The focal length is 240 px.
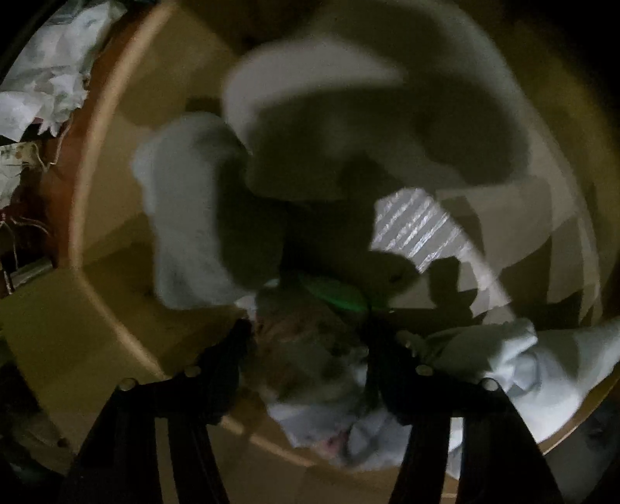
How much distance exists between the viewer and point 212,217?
0.228 feet

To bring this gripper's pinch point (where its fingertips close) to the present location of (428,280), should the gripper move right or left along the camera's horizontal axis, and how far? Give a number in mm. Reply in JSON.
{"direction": "right", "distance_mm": 65}

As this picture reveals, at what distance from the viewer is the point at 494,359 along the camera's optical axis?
0.198 feet

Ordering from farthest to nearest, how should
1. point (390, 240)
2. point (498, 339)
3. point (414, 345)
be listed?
point (390, 240) > point (414, 345) > point (498, 339)

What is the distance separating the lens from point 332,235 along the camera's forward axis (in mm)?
121

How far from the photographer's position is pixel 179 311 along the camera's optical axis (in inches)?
4.40

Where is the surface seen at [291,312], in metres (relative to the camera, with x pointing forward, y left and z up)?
(0.097, 0.007, -0.020)

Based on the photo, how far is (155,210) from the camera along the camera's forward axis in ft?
0.240

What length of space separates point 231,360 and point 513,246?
0.526ft

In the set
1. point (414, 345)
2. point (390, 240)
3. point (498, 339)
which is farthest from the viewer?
point (390, 240)

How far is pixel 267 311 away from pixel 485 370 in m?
0.091

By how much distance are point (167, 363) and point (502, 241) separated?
18.4 centimetres

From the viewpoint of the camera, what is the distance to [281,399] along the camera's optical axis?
8.2cm

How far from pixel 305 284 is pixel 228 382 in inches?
2.15

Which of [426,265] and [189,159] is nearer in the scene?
[189,159]

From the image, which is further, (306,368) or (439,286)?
(439,286)

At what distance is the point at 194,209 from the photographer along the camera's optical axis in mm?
69

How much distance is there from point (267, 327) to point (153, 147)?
0.085 metres

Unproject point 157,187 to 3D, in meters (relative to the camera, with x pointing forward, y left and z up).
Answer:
(0.069, 0.053, 0.027)

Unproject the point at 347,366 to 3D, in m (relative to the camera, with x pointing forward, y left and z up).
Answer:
(0.086, -0.015, -0.040)

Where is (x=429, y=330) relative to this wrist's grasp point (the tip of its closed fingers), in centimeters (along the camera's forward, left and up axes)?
(0.0, -7.3, -0.5)

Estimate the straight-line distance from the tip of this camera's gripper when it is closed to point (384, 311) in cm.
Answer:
4.3

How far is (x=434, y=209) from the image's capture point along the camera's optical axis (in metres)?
0.107

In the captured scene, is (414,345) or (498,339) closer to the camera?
(498,339)

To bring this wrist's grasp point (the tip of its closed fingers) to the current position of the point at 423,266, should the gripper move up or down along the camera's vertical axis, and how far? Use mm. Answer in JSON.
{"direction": "up", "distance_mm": 35}

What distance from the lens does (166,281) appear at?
3.38 inches

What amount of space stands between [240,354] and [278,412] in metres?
0.030
